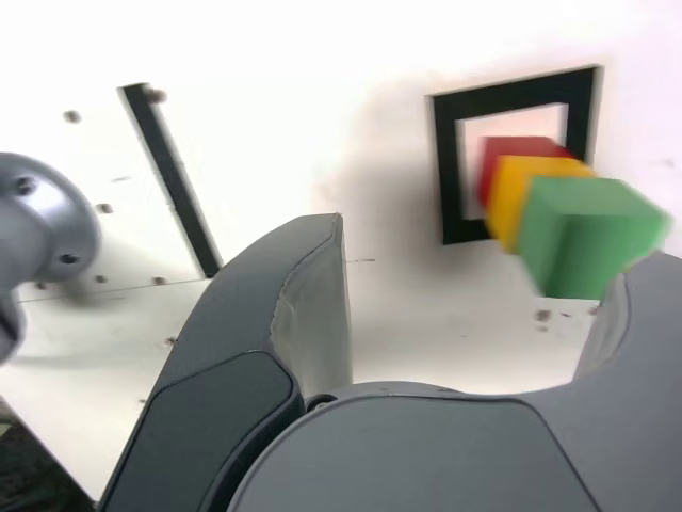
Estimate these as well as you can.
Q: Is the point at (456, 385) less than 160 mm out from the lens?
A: No.
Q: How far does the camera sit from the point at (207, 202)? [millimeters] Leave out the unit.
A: 301
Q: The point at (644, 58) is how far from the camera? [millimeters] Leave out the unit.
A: 233
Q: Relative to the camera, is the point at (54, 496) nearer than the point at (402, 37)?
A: No.
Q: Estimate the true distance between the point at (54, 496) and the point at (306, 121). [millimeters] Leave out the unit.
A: 916
